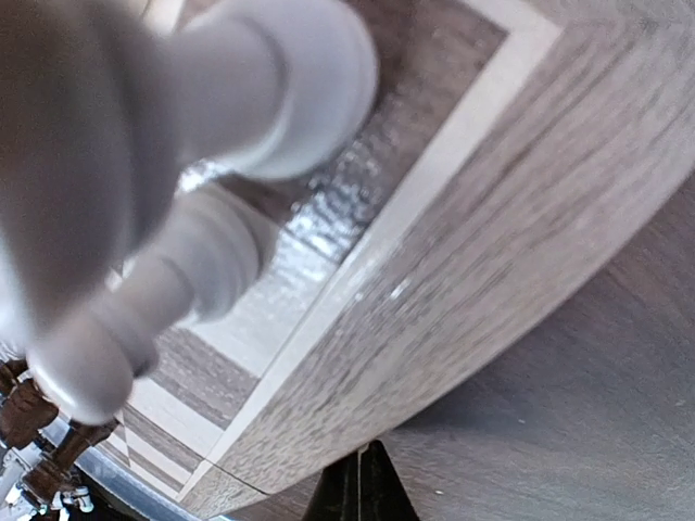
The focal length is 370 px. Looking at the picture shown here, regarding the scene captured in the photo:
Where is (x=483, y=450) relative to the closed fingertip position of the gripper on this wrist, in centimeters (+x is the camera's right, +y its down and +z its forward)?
(3.8, 0.3, 0.4)

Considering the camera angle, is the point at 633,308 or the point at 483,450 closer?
the point at 633,308

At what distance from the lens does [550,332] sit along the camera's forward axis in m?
0.068

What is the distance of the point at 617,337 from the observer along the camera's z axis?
0.064 metres

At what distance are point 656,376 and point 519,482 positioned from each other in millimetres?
62

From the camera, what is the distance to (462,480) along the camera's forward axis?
0.108 meters

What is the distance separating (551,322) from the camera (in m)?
0.067

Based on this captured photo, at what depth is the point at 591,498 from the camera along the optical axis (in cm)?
9.9

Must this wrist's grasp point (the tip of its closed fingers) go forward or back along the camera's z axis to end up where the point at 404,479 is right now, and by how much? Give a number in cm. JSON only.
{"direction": "forward", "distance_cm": 2.5}

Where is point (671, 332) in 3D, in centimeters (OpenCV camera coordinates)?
(7.0, 1.6, 5.9)

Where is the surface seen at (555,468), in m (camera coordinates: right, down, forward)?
(0.065, 0.067, 0.093)

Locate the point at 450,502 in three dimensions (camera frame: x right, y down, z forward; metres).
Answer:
(0.038, 0.096, 0.120)

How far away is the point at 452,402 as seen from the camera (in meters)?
0.087

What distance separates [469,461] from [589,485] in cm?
5.0

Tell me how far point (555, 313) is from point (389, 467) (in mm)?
50

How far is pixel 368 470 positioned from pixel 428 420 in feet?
0.085

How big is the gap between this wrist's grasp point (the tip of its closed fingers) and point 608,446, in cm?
7.5

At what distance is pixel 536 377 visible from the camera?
0.075 meters

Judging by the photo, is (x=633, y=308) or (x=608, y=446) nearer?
(x=633, y=308)

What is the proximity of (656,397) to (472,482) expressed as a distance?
68mm

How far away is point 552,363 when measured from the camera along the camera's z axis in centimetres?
7.2

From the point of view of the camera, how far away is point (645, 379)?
2.63 inches

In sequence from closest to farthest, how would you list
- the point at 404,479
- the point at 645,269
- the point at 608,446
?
the point at 645,269, the point at 608,446, the point at 404,479

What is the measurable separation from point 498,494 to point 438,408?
60 millimetres

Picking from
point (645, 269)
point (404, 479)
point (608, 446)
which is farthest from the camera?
point (404, 479)
